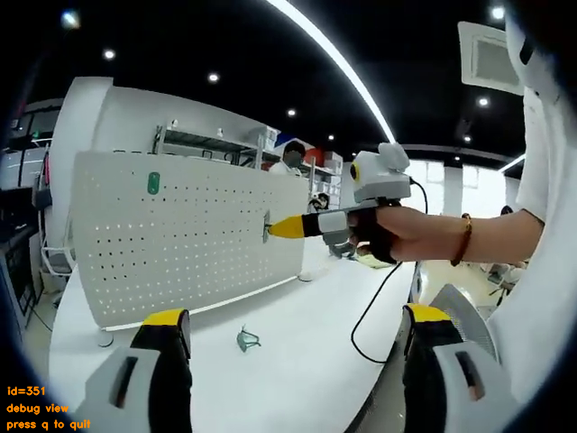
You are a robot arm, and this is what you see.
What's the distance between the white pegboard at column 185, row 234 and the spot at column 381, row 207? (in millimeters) Looks like 388mm.
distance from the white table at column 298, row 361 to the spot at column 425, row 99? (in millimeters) It's about 3857mm.
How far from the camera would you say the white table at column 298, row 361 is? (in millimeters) Somewhere near 293mm.
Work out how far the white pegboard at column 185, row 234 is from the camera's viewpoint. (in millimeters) About 377mm.
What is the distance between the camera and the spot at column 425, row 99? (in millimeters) Approximately 2232mm.
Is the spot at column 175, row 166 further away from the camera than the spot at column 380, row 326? no
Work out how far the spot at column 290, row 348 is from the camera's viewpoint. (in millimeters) It's about 330mm away.
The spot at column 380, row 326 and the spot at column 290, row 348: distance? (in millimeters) Straight line: 240mm.
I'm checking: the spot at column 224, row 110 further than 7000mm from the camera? no
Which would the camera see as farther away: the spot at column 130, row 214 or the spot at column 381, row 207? Farther: the spot at column 130, row 214
